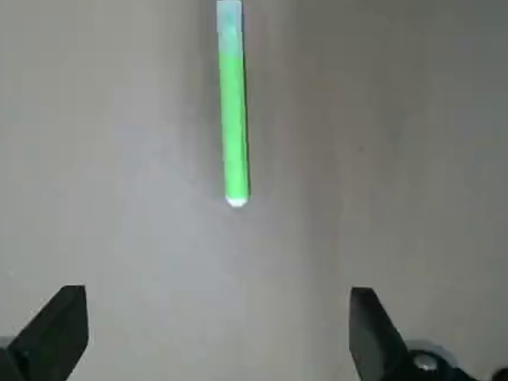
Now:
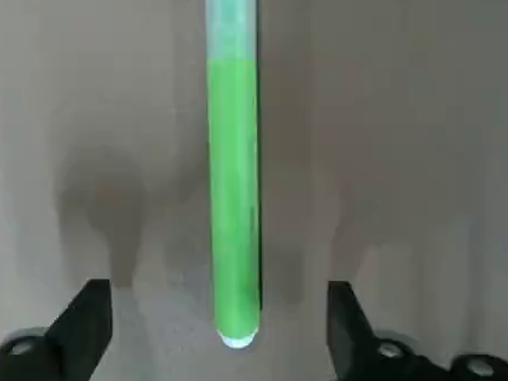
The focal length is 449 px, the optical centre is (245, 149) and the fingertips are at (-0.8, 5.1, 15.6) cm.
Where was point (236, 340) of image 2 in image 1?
[236, 200]
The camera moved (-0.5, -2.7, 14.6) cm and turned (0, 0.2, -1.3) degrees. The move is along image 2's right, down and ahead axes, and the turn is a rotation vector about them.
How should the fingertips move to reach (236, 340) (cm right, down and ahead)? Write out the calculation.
Match in image 1: (236, 200)
Lens distortion: small
Without the rotation = (236, 200) rotated by (0, -0.2, 1.3) degrees = (233, 200)
Shift in y = 200 - 340 = -140 px
Pixels from centre = 200 - 149 = 51 px
Depth = (focal length * move down - pixels from centre * move ahead) / shift = (449 * (-2.7) - 51 * 14.6) / (-140) = (-1212.3 - 744.6) / (-140) = -1956.9 / (-140) = 14.0 cm
Right of the camera = (x - centre x) * depth / focal length = (236 - 245) * 14.0 / 449 = -0.3 cm
Down from the camera = (y - centre y) * depth / focal length = (340 - 149) * 14.0 / 449 = 6.0 cm
From the fingertips = (right, down, depth) - fingertips = (-0.3, 6.0, 14.0) - (-0.8, 5.1, 15.6) = (0.5, 0.9, -1.6) cm
Would the fingertips close on that exact spot? yes
